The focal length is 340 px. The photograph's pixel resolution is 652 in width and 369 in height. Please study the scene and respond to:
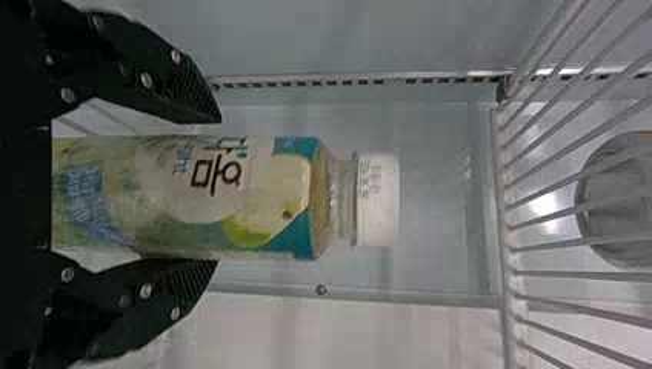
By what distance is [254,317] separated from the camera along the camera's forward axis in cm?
28.1

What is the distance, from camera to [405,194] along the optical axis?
309 millimetres

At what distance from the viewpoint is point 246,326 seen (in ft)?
0.917

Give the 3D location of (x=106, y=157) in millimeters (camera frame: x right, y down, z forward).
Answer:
(-93, -11, 137)

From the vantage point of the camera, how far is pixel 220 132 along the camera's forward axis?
0.338 m

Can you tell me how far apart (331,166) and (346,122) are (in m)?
0.198

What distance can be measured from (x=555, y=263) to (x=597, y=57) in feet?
0.584

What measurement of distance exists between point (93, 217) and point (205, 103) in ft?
0.235

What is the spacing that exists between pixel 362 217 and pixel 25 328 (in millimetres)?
99

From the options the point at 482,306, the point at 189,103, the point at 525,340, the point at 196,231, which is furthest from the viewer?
the point at 482,306

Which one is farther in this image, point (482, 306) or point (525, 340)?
point (482, 306)

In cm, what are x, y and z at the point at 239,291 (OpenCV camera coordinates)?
(-8.3, 9.7, 29.9)

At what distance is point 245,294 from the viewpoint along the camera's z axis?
0.288 metres

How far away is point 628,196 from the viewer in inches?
5.45

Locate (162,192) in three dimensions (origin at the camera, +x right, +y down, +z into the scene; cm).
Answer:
(-6.5, 0.4, 12.9)

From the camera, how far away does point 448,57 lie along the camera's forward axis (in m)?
0.263

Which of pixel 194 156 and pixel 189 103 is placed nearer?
pixel 194 156

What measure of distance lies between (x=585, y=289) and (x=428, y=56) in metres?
0.232

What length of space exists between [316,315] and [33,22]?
0.842 feet

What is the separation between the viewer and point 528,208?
271 mm

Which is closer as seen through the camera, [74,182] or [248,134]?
[74,182]

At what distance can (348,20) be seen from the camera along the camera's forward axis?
9.09 inches

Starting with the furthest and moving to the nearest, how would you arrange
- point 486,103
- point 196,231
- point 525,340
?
point 486,103 → point 525,340 → point 196,231
